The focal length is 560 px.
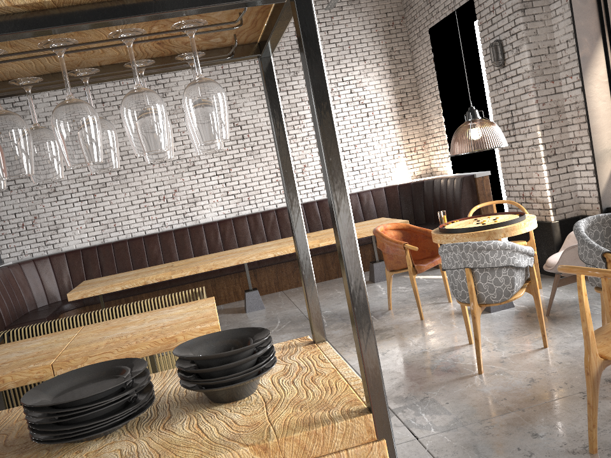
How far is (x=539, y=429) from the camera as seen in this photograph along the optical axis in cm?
304

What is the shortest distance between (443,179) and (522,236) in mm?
1867

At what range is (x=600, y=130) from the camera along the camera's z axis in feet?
18.1

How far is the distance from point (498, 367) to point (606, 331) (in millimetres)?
1108

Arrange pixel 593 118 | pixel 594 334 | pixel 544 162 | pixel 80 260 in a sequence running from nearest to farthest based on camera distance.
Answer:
1. pixel 594 334
2. pixel 593 118
3. pixel 544 162
4. pixel 80 260

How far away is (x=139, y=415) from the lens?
137 centimetres

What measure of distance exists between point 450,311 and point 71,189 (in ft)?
19.1

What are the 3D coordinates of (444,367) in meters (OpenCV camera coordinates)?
(1.01, 1.01, 4.13)

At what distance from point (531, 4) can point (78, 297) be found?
5.78m

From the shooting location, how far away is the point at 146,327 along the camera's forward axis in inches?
150

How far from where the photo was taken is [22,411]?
166 cm

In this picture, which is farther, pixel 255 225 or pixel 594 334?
pixel 255 225

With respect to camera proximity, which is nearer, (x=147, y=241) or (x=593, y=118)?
(x=593, y=118)

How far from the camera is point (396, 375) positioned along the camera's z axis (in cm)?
415

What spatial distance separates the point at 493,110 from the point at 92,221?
5.85 meters

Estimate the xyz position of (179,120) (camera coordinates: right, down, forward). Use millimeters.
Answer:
(-1921, -1657, 8603)

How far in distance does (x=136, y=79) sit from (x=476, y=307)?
3186 millimetres

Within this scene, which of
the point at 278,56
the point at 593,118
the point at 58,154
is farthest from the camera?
the point at 278,56

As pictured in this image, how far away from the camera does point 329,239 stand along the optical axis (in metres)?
6.89

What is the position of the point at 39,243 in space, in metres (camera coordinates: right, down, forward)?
(-3.94, 0.21, 8.32)

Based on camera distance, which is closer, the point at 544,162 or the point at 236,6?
the point at 236,6

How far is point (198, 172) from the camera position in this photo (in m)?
8.71

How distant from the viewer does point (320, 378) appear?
1473mm
